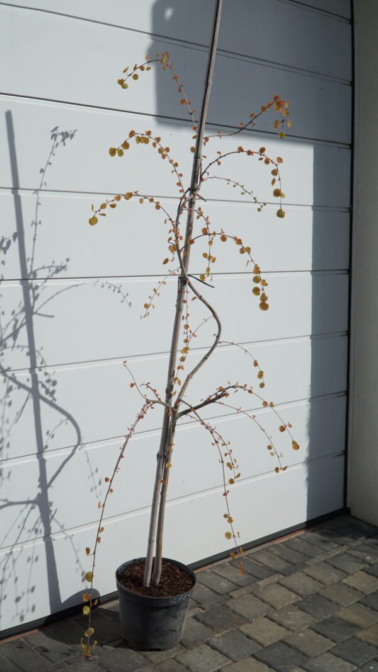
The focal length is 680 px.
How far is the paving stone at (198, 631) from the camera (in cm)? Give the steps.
Edges: (197, 620), (186, 648)
Physical span: about 12.4 cm
Span in pixels = sqrt((197 - 186)^2 + (648 - 620)^2) = 30 px
Distance = focal length * physical span / span in pixels = 680 * 12.4 / 30 = 281.1 cm
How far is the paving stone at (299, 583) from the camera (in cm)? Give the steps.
Edges: (279, 581), (324, 586)
Physical span: about 21.2 cm
Span in pixels = sqrt((324 - 279)^2 + (586 - 581)^2) = 45 px
Distance = focal length * physical span / span in pixels = 680 * 21.2 / 45 = 320.4 cm
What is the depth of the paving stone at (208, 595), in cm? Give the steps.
Edges: (195, 587), (226, 600)
Physical span: about 15.3 cm
Span in pixels = sqrt((226 - 195)^2 + (600 - 587)^2) = 34 px
Distance = focal length * physical span / span in pixels = 680 * 15.3 / 34 = 306.0 cm
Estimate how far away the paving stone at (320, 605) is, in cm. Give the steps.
Edges: (296, 605), (339, 607)
Physical span: about 19.0 cm
Span in pixels = sqrt((339 - 296)^2 + (607 - 605)^2) = 43 px
Distance = focal length * physical span / span in pixels = 680 * 19.0 / 43 = 300.5 cm
